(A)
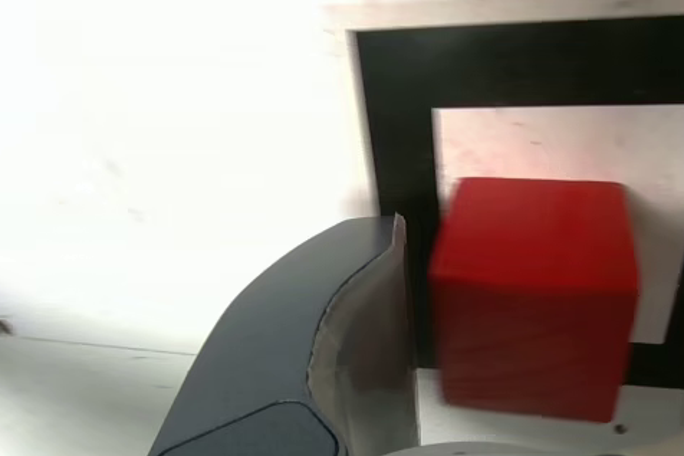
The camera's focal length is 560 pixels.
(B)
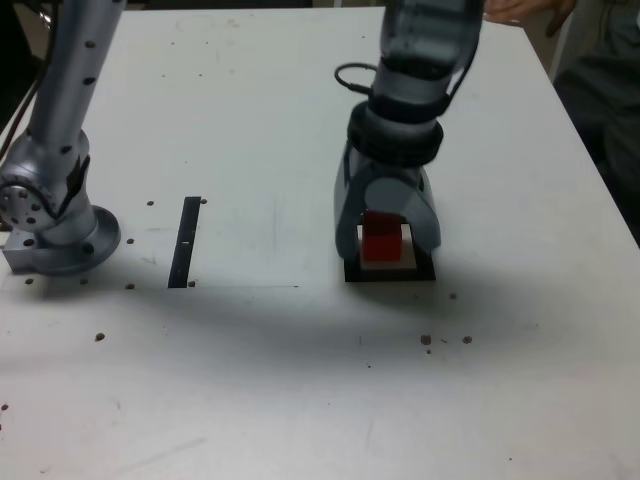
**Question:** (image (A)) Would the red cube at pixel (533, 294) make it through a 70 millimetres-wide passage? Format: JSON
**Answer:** {"answer": true}

